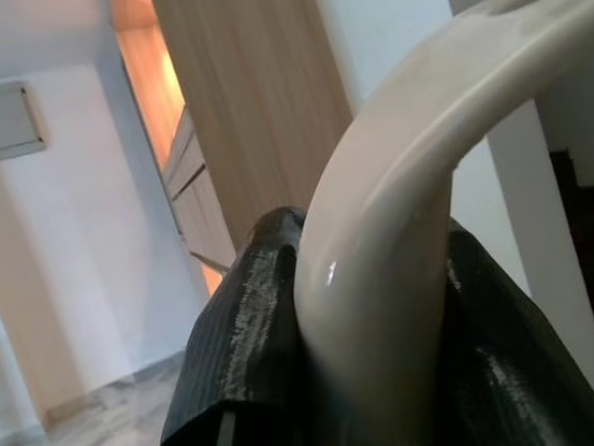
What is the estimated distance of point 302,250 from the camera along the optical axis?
6.2 cm

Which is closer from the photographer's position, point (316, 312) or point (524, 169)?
point (316, 312)

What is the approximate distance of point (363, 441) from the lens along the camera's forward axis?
63 mm

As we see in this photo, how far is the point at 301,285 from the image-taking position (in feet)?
0.202

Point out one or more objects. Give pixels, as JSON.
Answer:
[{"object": "cream grip", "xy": [399, 221]}]

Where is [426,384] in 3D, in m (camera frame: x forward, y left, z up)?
(0.061, -0.018, -0.022)

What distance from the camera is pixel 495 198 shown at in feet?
2.951

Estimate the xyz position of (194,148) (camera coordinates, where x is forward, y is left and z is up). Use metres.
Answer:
(1.146, 0.273, 0.199)

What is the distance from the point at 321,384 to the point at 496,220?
0.950 m

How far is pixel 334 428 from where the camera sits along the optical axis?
6.3cm

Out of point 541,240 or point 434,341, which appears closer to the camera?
point 434,341

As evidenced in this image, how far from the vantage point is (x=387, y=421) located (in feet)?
0.202

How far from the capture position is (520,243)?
893mm

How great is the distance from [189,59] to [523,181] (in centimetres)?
79.8

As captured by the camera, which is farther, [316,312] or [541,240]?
[541,240]

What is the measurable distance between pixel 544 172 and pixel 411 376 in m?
0.984

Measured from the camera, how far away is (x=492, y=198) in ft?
2.976
